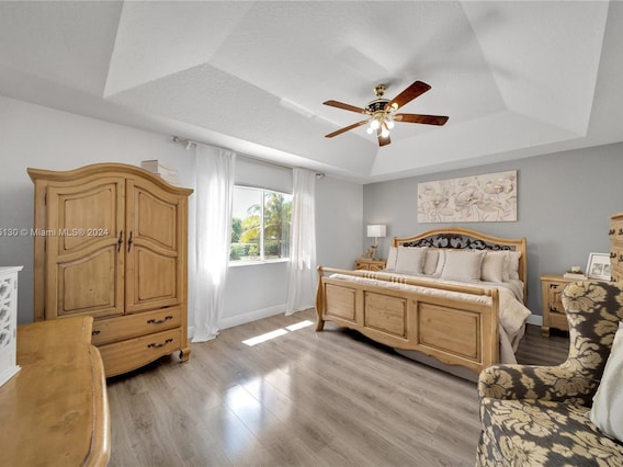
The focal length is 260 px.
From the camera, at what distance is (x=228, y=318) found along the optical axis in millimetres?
3563

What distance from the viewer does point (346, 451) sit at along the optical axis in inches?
60.1

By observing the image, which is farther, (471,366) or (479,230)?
(479,230)

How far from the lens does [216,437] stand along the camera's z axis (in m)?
1.65

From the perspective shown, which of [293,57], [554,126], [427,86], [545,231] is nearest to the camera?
[427,86]

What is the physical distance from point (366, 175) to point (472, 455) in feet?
13.0

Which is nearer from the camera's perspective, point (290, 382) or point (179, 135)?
point (290, 382)

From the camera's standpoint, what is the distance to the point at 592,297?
1246mm

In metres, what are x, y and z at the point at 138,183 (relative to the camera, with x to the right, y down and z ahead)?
(-1.48, -0.43, 2.29)

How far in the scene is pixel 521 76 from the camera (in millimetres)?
2201

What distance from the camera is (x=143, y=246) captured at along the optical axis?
7.65 ft

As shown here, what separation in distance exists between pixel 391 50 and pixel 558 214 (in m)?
3.16

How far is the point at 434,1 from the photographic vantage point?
5.37 ft

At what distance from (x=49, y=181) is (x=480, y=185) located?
16.1 ft

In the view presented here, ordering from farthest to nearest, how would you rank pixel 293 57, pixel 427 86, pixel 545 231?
pixel 545 231 > pixel 293 57 > pixel 427 86

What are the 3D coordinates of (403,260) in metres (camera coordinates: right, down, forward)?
(1.45, 0.43, 4.05)

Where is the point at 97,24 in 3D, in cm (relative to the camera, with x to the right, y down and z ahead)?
(-131, -128, 164)

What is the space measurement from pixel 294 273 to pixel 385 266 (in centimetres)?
165

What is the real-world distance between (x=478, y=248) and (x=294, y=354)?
10.2ft

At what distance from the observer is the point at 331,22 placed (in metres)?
1.83

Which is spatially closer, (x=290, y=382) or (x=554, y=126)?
(x=290, y=382)

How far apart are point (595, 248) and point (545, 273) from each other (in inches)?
22.8

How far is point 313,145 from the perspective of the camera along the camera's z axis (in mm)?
3586
